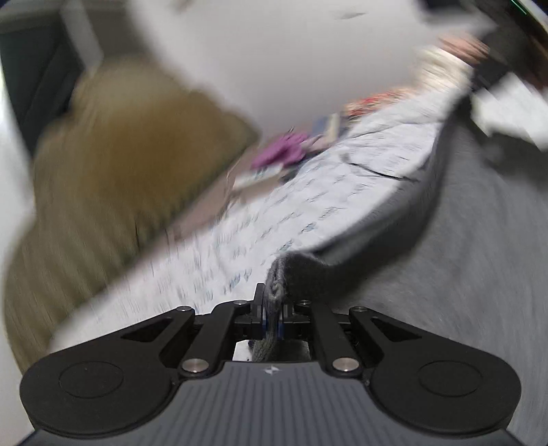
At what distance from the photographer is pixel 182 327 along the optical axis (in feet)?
0.269

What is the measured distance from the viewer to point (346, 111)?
1093 mm

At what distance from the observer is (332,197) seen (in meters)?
0.376

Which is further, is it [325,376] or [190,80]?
[190,80]

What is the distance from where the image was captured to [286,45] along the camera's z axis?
5.323 ft

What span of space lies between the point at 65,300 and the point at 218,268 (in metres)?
0.538

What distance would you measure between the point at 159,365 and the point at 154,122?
118.3 cm

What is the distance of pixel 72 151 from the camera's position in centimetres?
63.0

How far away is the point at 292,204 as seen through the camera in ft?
1.361

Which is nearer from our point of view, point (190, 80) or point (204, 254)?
point (204, 254)

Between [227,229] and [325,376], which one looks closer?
[325,376]

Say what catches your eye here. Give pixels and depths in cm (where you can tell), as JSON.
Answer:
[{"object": "purple cloth", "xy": [281, 151], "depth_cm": 87.1}, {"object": "olive-brown pillow", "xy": [120, 165], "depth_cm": 80.4}, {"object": "white patterned sheet", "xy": [274, 206], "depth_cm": 44.2}, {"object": "grey knit garment", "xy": [462, 240]}]

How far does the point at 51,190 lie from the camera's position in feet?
1.799

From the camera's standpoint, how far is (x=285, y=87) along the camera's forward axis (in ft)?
5.912

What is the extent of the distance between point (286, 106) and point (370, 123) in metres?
1.442

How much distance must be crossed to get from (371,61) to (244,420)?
2.114m

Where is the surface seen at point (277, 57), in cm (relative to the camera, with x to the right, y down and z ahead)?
(5.3, -133.2, 168.8)

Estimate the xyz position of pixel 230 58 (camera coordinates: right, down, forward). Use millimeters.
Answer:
(-332, -1397, 1754)
